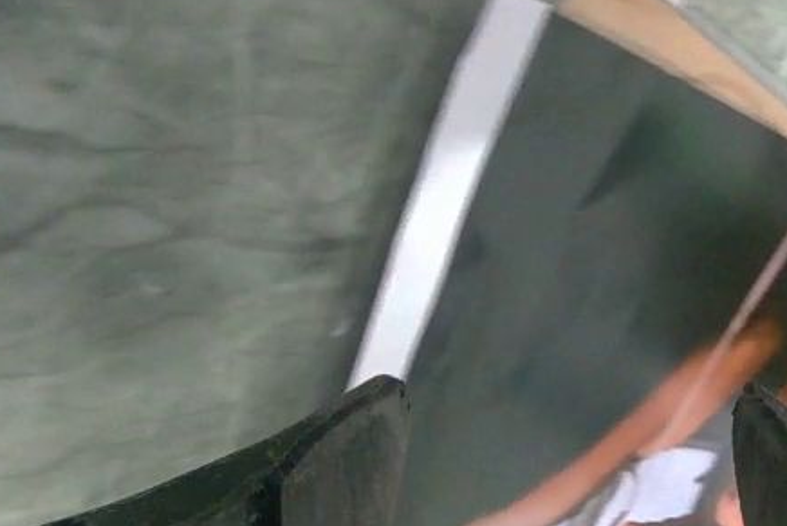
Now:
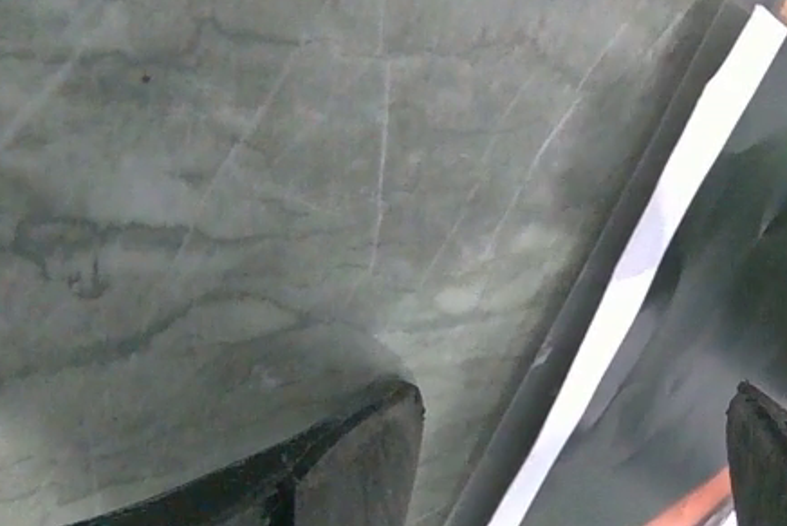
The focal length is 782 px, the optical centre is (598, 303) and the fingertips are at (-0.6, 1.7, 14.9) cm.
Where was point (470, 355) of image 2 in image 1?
[349, 281]
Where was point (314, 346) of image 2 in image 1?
[192, 258]
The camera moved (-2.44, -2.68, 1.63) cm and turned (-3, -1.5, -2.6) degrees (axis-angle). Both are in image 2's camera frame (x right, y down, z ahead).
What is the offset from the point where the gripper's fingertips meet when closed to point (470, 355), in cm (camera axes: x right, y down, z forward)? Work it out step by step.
Match in image 1: (349, 281)
Lens distortion: small
Without the rotation = (349, 281) rotated by (3, 1.5, 2.6) degrees = (373, 229)
Parallax in y = 229 − 355 = -126 px
Pixels from centre = 229 − 303 = -74 px
Depth = (focal length × move down − pixels from centre × move ahead) ÷ parallax = (782 × (-2.68) − (-74) × 1.63) ÷ (-126) = (-2095.76 − (-120.62)) ÷ (-126) = -1975.14 ÷ (-126) = 15.7 cm
Right of the camera = (x − centre x) × depth ÷ focal length = (470 − 598) × 15.7 ÷ 782 = -2.6 cm
Down from the camera = (y − centre y) × depth ÷ focal length = (355 − 303) × 15.7 ÷ 782 = 1.0 cm
Offset = (right, down, depth) − fingertips = (-2.6, 1.0, 15.7) − (-0.6, 1.7, 14.9) = (-2.0, -0.7, 0.8) cm
If I closed now, would that point be between the fingertips? maybe
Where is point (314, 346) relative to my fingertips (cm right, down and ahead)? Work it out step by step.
Match in image 1: (192, 258)
Lens distortion: small
Without the rotation = (192, 258) rotated by (3, 1.5, 2.6) degrees = (219, 200)
Parallax in y = 200 − 346 = -146 px
Pixels from centre = 200 − 303 = -103 px
Depth = (focal length × move down − pixels from centre × move ahead) ÷ parallax = (782 × (-2.68) − (-103) × 1.63) ÷ (-146) = (-2095.76 − (-167.89)) ÷ (-146) = -1927.87 ÷ (-146) = 13.2 cm
Right of the camera = (x − centre x) × depth ÷ focal length = (314 − 598) × 13.2 ÷ 782 = -4.8 cm
Down from the camera = (y − centre y) × depth ÷ focal length = (346 − 303) × 13.2 ÷ 782 = 0.7 cm
Offset = (right, down, depth) − fingertips = (-4.8, 0.7, 13.2) − (-0.6, 1.7, 14.9) = (-4.2, -1.0, -1.7) cm
If I closed now, would that point be between the fingertips? no
